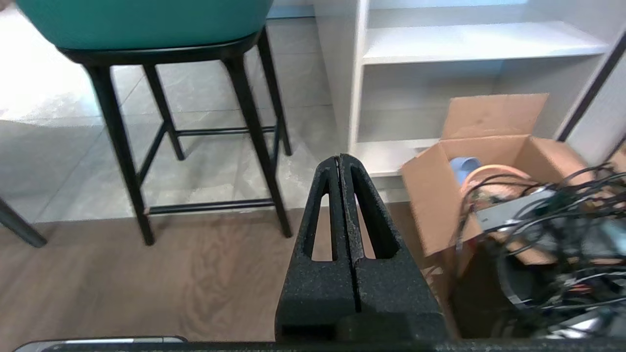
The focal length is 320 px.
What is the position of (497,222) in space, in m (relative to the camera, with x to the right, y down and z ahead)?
(0.385, 0.096, 0.655)

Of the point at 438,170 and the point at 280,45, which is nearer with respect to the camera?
the point at 438,170

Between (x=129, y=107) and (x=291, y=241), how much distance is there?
1.059 metres

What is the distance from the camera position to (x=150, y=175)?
108.4 cm

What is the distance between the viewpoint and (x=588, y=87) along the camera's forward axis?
2.431 ft

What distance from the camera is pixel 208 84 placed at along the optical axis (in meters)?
1.551

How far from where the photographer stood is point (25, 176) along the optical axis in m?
1.095

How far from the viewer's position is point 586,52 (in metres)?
0.682

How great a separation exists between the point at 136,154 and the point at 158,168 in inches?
5.67

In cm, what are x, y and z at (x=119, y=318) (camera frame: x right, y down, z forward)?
(-45.8, 33.2, 73.4)

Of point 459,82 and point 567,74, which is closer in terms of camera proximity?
point 567,74

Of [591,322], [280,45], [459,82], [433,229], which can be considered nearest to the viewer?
[591,322]

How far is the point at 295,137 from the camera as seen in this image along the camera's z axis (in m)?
1.220

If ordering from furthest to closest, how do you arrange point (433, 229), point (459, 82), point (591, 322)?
point (459, 82) > point (433, 229) > point (591, 322)

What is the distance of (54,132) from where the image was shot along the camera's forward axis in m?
1.283

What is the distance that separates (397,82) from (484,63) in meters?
0.284

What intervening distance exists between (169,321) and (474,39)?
96.2 centimetres

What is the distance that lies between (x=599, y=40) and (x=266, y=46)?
77.4cm

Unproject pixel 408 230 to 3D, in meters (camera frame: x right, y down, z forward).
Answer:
(0.267, 0.151, 0.891)

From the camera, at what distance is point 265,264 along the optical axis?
2.697ft

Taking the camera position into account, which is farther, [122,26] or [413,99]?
[413,99]

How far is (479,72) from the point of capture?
104.4 cm

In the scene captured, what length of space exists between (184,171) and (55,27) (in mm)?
657
